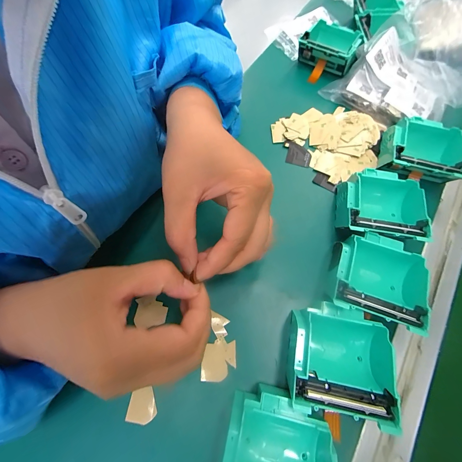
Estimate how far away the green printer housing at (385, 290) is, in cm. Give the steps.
Edges: (335, 244), (426, 334)
Physical size ≈ 11.7 cm
Size in the image = √((426 − 335)² + (334 − 244)²) = 128 px
Focal length ≈ 250 px
Distance from the camera = focal length × physical size ÷ size in the image = 250 × 11.7 ÷ 128 = 22.9 cm
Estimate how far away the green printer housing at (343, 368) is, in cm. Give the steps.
Edges: (292, 310), (399, 433)
Physical size ≈ 13.1 cm
Size in the image = √((399 − 292)² + (433 − 310)²) = 163 px
Distance from the camera = focal length × physical size ÷ size in the image = 250 × 13.1 ÷ 163 = 20.1 cm
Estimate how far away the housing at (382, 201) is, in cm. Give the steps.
Edges: (334, 206), (431, 220)
Physical size ≈ 10.0 cm
Size in the image = √((431 − 334)² + (220 − 206)²) = 98 px
Distance from the camera = focal length × physical size ÷ size in the image = 250 × 10.0 ÷ 98 = 25.5 cm
